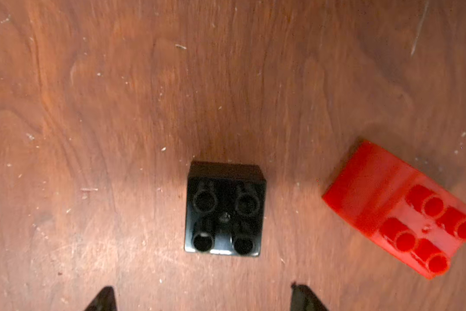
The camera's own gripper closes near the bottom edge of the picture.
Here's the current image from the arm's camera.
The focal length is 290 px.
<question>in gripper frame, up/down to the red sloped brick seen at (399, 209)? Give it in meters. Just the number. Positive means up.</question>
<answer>+0.011</answer>
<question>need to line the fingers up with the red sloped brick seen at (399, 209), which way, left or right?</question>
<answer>right</answer>
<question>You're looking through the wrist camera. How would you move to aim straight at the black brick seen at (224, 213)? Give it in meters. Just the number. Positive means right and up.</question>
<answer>+0.006, +0.009</answer>
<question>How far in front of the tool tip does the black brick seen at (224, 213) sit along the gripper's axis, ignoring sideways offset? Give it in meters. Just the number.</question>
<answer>0.031</answer>
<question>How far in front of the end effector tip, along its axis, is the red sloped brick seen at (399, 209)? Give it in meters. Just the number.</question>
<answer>0.032</answer>
